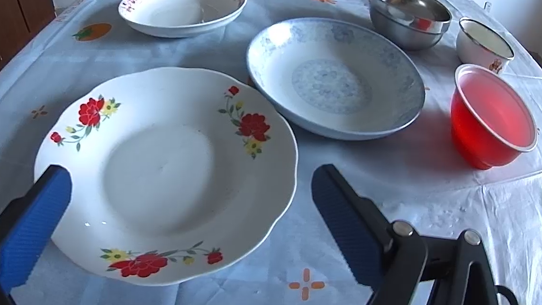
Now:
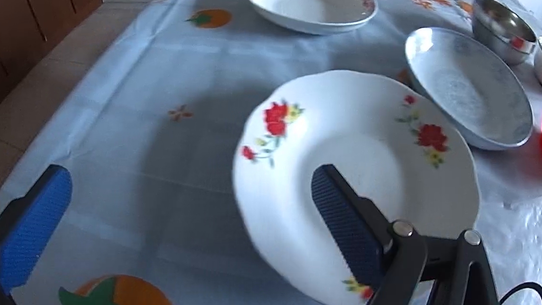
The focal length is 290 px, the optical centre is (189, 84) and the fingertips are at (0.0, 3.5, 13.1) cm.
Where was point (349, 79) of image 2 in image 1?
[170, 75]
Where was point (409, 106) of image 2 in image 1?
[232, 96]
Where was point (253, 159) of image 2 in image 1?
[60, 143]
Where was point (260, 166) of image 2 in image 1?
[66, 149]
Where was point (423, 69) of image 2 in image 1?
[283, 61]
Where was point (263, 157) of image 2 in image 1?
[70, 142]
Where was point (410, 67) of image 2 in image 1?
[248, 59]
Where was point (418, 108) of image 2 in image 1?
[242, 98]
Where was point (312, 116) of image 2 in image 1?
[129, 109]
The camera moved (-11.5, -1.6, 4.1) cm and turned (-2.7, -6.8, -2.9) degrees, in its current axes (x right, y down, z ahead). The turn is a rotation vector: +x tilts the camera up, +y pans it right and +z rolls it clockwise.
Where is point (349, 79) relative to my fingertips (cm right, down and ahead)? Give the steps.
In image 1: (170, 75)
Lens distortion: too large to triangulate
Depth by eye ≈ 20.6 cm
Right of the camera ≈ 12.7 cm
Down from the camera ≈ -0.4 cm
From the fingertips = (right, down, depth) − fingertips = (12.7, -0.4, 20.6) − (0.0, 3.5, 13.1) = (12.7, -3.9, 7.5) cm
Would closing now pinch that exact spot? no
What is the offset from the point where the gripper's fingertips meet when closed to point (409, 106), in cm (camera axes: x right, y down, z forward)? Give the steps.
In image 1: (232, 96)
Lens distortion: too large to triangulate
Depth by eye ≈ 18.3 cm
Right of the camera ≈ 17.6 cm
Down from the camera ≈ 1.7 cm
From the fingertips = (right, down, depth) − fingertips = (17.6, 1.7, 18.3) − (0.0, 3.5, 13.1) = (17.6, -1.8, 5.2) cm
Would closing now pinch that exact spot? no
